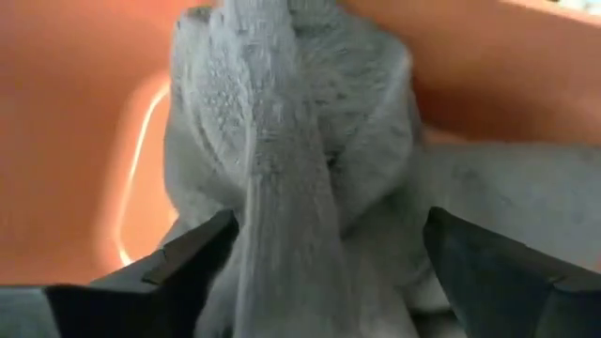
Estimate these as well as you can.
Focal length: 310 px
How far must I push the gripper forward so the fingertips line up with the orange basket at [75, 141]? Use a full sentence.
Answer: The forward distance from the fingertips along the tool axis to the orange basket at [75, 141] is 7.0 centimeters.
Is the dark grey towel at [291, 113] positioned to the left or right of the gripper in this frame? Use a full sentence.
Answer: In the photo, the dark grey towel at [291, 113] is found to the left of the gripper.
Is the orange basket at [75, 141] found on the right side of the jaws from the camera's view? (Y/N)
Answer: N
